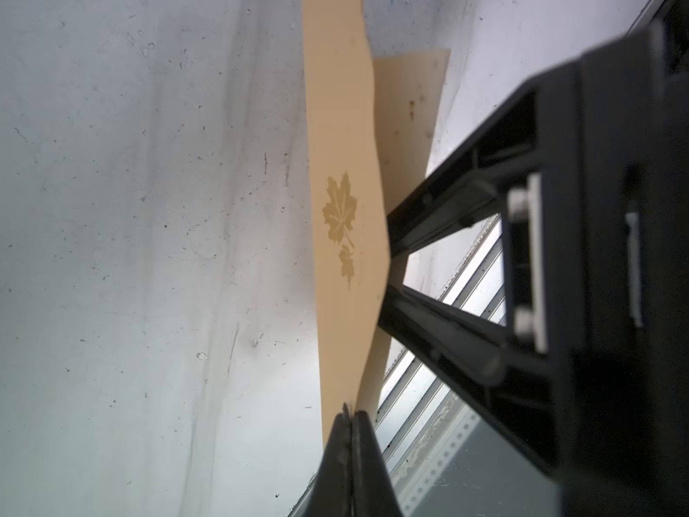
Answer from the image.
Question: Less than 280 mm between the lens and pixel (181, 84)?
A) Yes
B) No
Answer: A) Yes

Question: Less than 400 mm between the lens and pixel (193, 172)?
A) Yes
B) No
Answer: A) Yes

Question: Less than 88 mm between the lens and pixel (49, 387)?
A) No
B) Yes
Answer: A) No

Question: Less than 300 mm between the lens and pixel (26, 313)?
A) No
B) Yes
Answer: B) Yes

